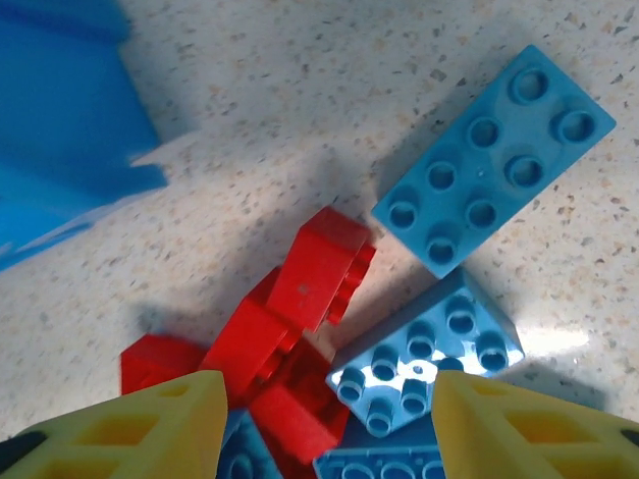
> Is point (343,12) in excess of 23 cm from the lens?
no
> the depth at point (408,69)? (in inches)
Its depth is about 5.1 in.
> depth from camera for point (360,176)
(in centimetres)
Somewhere near 14.4 cm.
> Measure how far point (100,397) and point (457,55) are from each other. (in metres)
approx 0.236 m
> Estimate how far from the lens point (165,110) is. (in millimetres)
Roughly 157 mm.
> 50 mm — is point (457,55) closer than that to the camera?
no
